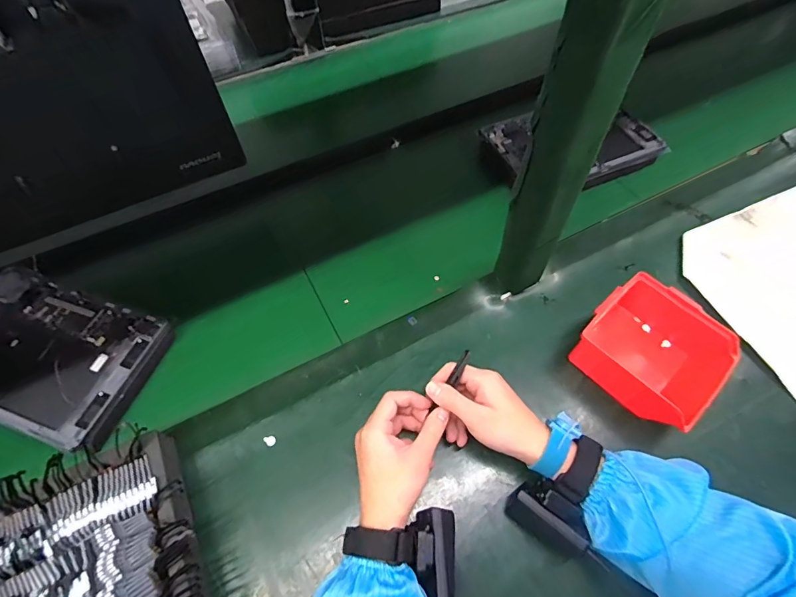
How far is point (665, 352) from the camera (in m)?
0.422
